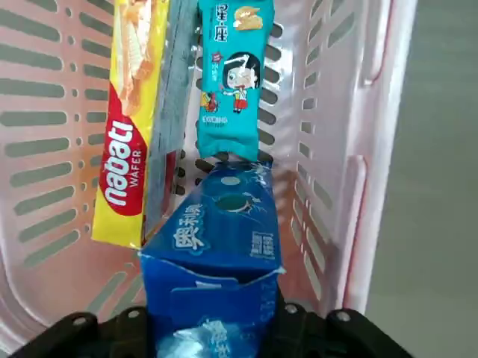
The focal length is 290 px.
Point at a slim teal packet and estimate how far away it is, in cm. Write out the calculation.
Location: (236, 25)
Edge pixels: (202, 79), (261, 80)
Size in pixels = √((261 − 202)² + (80 − 79)²) = 59 px
Actual size ≈ 4.5 cm
Distance = focal length × actual size / size in pixels = 290 × 4.5 / 59 = 22.1 cm
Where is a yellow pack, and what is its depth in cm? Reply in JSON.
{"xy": [140, 19], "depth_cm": 16.1}
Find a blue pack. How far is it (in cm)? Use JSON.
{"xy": [211, 264], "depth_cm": 9.5}
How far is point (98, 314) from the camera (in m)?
0.18
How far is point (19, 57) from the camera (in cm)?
15.6
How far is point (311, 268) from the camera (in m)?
0.17
